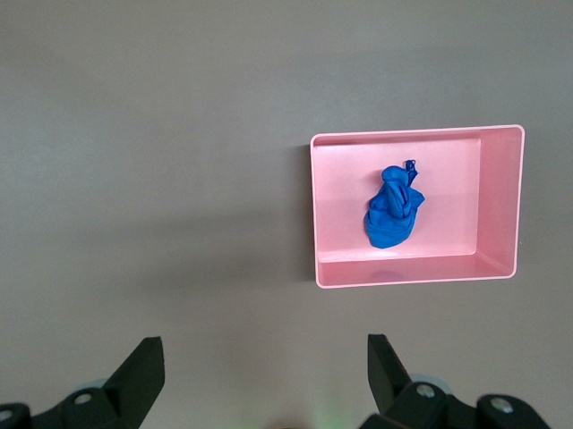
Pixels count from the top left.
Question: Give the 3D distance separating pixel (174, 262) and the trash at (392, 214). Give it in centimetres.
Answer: ~40.7 cm.

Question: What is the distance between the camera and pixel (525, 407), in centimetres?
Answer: ~9.6 cm.

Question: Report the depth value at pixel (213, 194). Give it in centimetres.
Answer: ~62.6 cm.

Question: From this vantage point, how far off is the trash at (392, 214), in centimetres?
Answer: ~59.6 cm.

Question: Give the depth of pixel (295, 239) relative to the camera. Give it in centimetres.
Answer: ~64.1 cm.

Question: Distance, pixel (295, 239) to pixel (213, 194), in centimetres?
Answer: ~17.0 cm.

